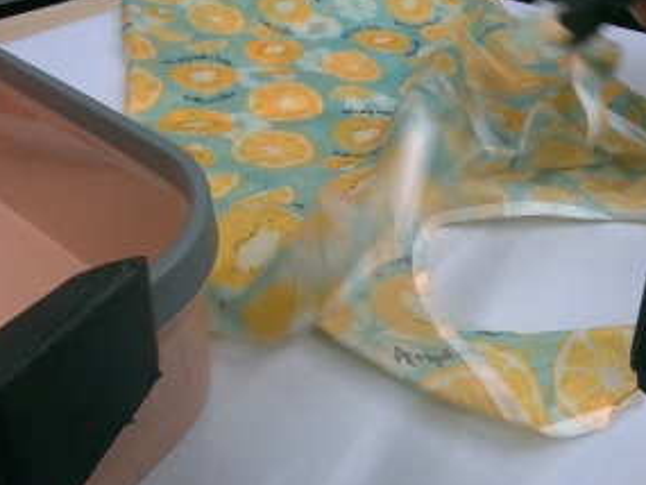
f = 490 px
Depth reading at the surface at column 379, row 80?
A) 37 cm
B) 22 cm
A

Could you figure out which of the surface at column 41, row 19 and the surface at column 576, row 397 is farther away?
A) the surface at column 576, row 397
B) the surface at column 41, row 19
B

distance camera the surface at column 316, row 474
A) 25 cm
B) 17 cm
B

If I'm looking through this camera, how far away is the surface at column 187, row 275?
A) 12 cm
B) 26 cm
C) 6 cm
A

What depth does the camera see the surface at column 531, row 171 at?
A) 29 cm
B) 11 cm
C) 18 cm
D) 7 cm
A

